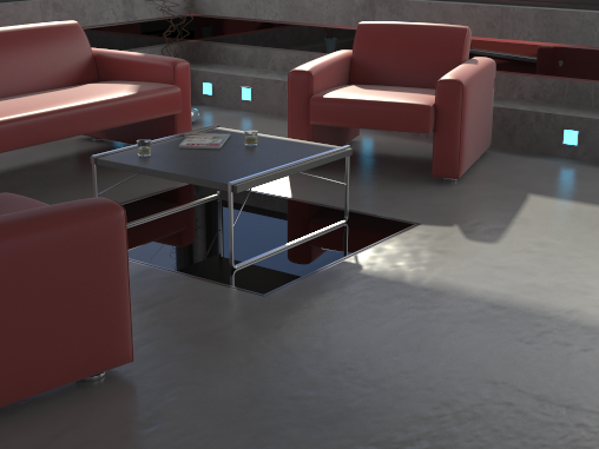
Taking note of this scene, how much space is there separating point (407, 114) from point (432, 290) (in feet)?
6.47

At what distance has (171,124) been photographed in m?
7.24

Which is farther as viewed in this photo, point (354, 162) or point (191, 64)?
point (191, 64)

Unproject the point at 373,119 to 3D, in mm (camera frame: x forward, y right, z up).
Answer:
(6599, 462, 657)

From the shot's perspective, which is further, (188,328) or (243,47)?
(243,47)

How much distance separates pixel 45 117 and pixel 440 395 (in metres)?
3.37

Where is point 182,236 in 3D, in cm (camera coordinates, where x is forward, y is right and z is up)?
(558, -63, -6)

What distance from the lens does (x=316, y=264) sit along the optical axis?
203 inches

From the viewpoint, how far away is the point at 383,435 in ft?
11.4

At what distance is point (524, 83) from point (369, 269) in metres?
3.29

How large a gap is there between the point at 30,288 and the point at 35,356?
0.83 feet

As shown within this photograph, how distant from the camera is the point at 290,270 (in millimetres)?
5065

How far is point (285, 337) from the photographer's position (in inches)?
168

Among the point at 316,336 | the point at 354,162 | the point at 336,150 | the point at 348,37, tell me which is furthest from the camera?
the point at 348,37

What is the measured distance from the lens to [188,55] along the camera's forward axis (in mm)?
9606

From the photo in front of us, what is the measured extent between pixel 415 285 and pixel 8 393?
6.69 feet

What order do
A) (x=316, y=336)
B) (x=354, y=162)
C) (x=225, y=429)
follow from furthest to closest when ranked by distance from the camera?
(x=354, y=162) > (x=316, y=336) > (x=225, y=429)

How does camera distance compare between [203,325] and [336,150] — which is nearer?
[203,325]

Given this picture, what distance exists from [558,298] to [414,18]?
159 inches

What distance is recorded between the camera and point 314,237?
5573mm

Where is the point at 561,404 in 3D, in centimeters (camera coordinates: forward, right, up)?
(370, 93, -64)

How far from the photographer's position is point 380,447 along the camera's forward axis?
340 centimetres

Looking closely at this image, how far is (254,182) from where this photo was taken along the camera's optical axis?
5034 mm
